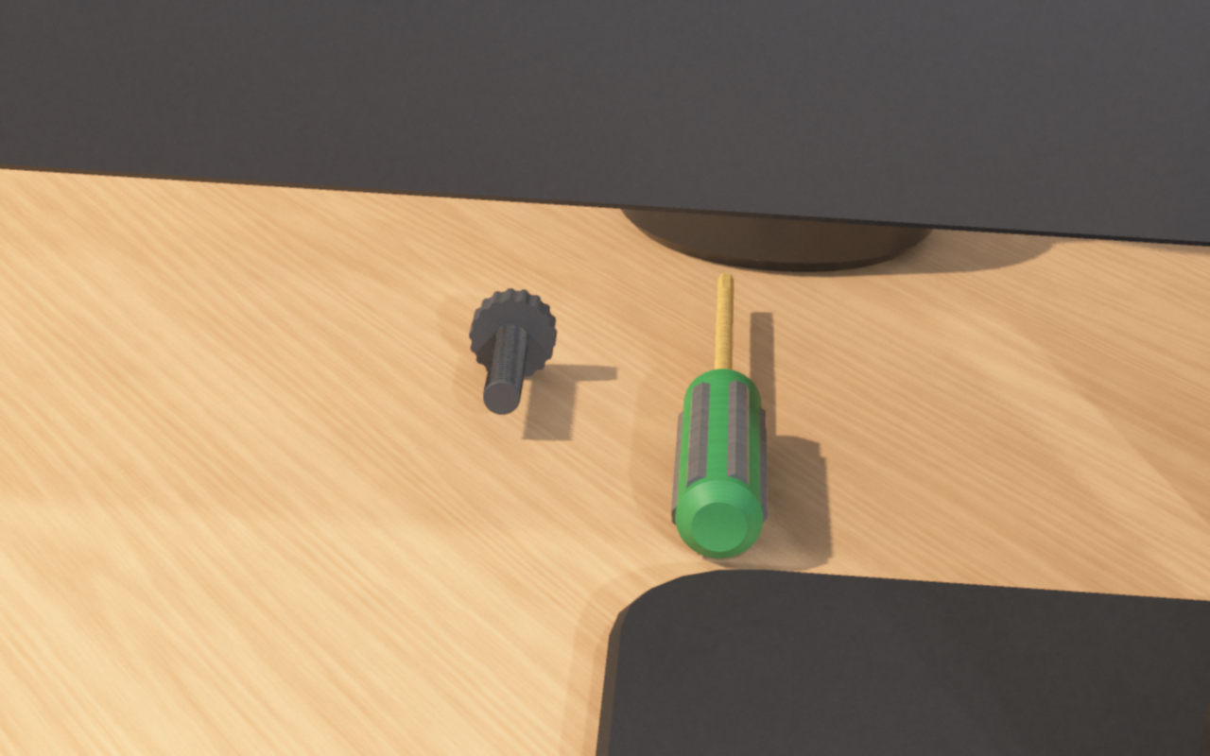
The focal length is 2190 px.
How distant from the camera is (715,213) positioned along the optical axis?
272 millimetres

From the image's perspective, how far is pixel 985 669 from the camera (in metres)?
0.36

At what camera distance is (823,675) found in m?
0.36

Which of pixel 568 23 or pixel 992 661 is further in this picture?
pixel 992 661

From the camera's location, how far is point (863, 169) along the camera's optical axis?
10.55 inches

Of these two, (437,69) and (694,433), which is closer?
(437,69)

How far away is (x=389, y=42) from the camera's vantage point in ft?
0.87

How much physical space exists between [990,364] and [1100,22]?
25.2 centimetres

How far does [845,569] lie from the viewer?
411mm

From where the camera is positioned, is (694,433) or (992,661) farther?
(694,433)

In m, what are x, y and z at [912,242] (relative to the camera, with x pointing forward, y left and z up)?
(0.566, -0.080, 0.035)

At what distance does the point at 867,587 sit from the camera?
0.39 metres

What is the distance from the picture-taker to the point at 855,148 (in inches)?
10.51

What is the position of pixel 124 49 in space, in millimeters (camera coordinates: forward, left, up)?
(267, 59, 40)

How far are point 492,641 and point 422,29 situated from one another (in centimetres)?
14.6

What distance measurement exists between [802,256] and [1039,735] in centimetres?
22.6

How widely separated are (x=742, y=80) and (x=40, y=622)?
180mm
